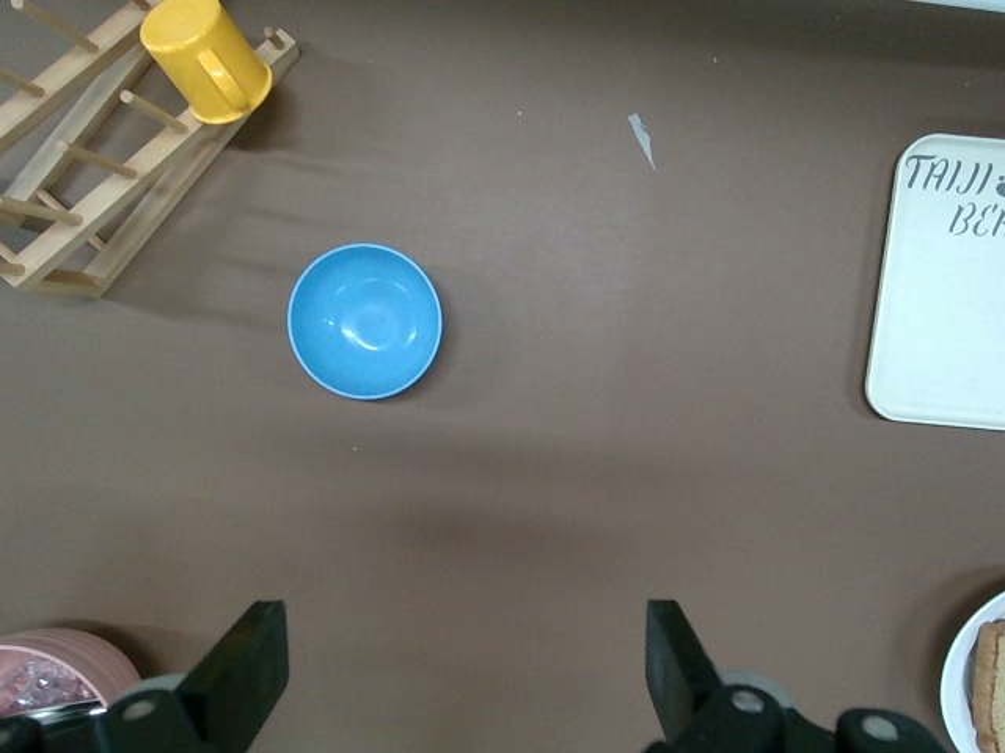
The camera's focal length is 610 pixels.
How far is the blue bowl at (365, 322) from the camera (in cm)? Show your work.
Physical size: about 13.7 cm
Opposite edges: (309, 266), (420, 377)
Size in the image = sqrt((420 - 309)^2 + (377 - 266)^2) = 157 px
Distance = focal length * physical size / size in the image = 610 * 13.7 / 157 = 53.2 cm
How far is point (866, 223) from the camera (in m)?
0.564
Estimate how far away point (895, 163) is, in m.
0.559
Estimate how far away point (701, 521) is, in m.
0.588
